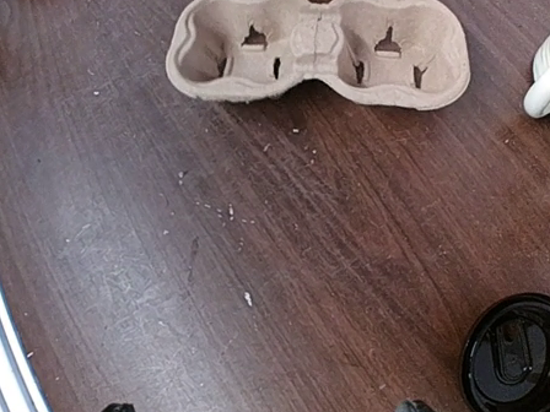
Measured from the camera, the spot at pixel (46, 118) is 33.6 centimeters away.
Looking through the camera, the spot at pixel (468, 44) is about 30.8 centimeters away.
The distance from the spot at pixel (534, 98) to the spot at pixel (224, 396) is 29.2 centimeters.
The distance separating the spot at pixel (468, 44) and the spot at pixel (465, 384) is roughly 26.3 centimeters.
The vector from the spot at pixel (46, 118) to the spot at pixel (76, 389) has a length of 23.7 centimeters.
